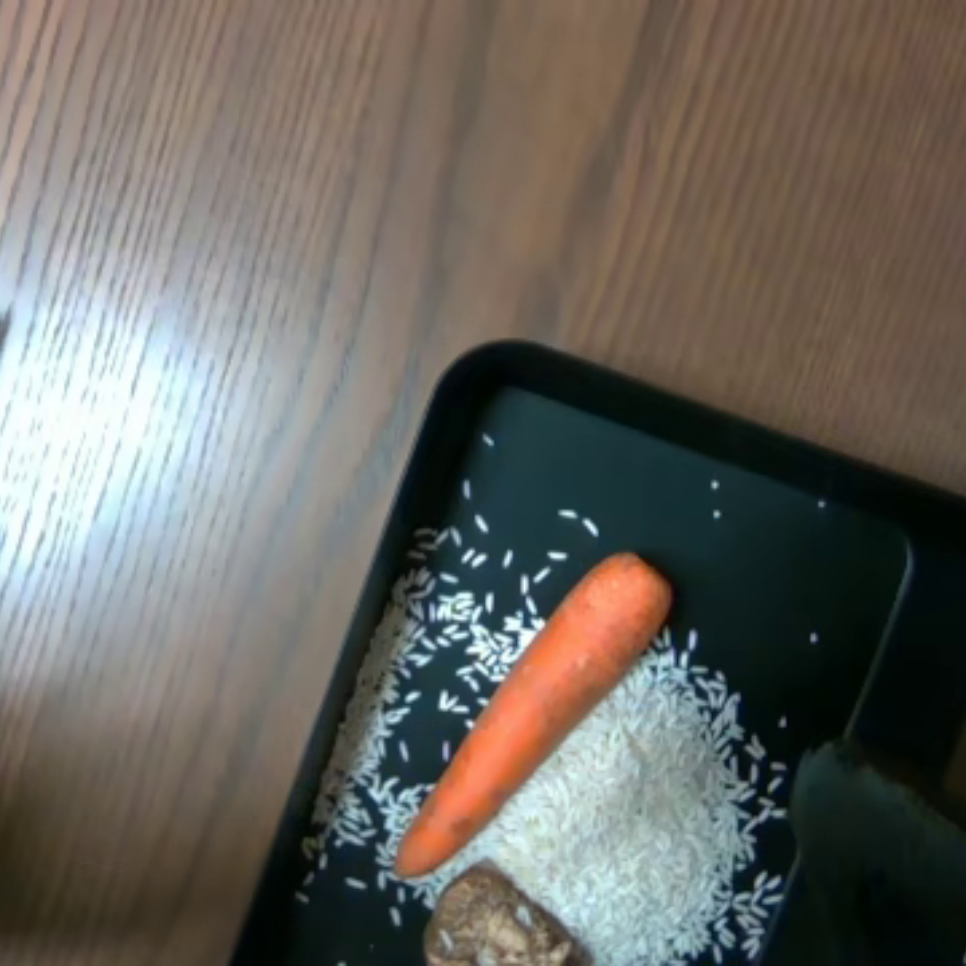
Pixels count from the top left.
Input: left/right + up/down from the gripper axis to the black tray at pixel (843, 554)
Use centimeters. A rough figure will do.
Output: right 16 cm; down 8 cm
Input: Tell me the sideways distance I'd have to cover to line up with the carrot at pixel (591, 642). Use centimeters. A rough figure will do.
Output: right 7 cm
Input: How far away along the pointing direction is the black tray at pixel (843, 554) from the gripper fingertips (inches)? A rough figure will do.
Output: approx. 7 in
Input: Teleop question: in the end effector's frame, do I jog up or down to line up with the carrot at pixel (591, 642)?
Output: down
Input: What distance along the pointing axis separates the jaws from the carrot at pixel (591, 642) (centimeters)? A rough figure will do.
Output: approx. 16 cm
